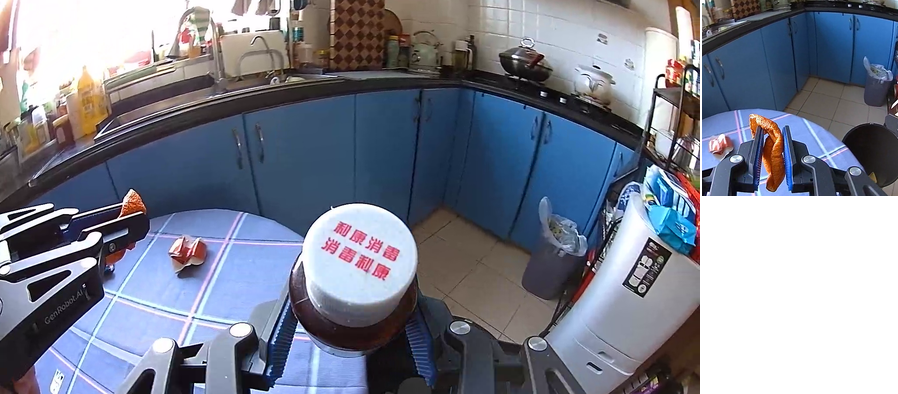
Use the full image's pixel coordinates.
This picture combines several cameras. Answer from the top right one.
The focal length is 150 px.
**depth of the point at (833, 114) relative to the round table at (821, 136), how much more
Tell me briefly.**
That's about 90.2 centimeters.

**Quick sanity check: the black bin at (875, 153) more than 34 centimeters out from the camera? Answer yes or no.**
Yes

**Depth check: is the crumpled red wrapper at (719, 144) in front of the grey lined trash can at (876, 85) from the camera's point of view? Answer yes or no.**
Yes

